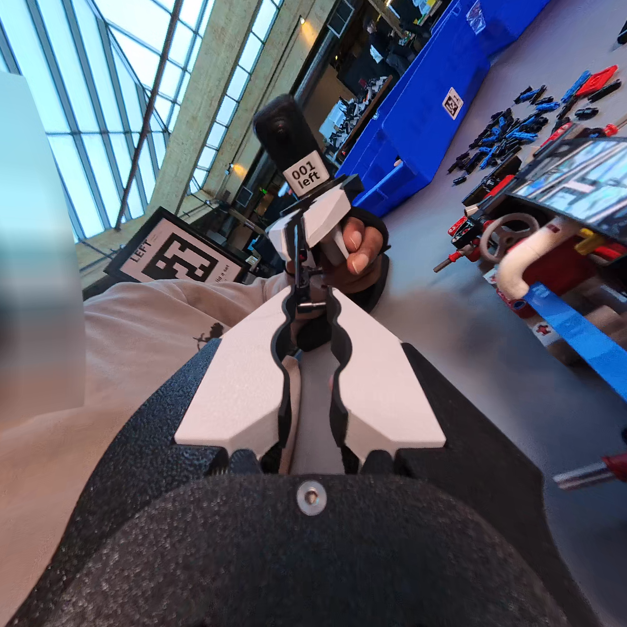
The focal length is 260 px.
Tell me the distance between the camera and the spot at pixel x=269, y=347. Give it in cm. 9.1 cm
Tell me the distance between the camera and the red pin at x=301, y=256. Give it in cm. 14.3 cm
Tell me the distance between the camera and the spot at pixel x=392, y=472. Give it in cm. 5.8 cm
Tell me the distance between the camera and the spot at pixel x=618, y=179. Give it in cm. 7.2 cm
